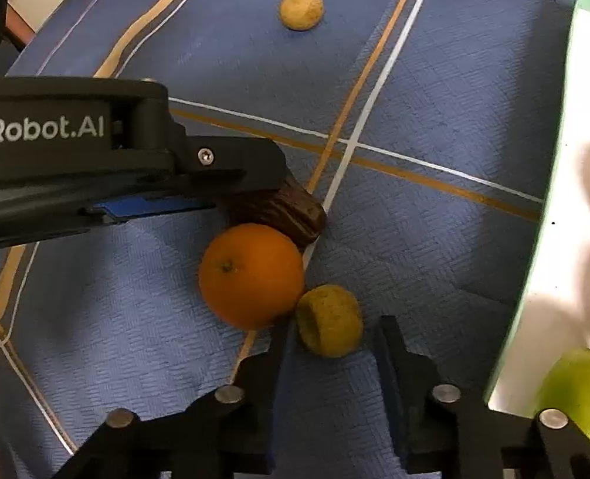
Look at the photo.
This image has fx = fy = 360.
Q: For my depth test, please say which of pixel <491, 289> and pixel <312, 13> is the farther object. Reply in plain English.
A: Looks like pixel <312, 13>.
Q: For this image, determine the depth of pixel <311, 422>. In m, please. Reply in plain English.
A: I'd estimate 0.123 metres.
Q: the depth at pixel <197, 438> in m? Reply in plain English.
A: I'd say 0.063 metres.
Q: Which is closest to the camera between pixel <430, 432> and pixel <489, 222>? Reply in plain English.
A: Pixel <430, 432> is in front.
Q: Estimate how far from the lens pixel <507, 339> is. In m, please. Reply in plain English.
A: Maybe 0.086 metres.
Q: Pixel <197, 438> is how far from pixel <489, 222> in m? Reply in plain English.
A: Somewhere around 0.120 metres.
Q: need distance pixel <430, 432> to pixel <491, 289>
In m, please. Reply in plain English.
A: 0.070 metres
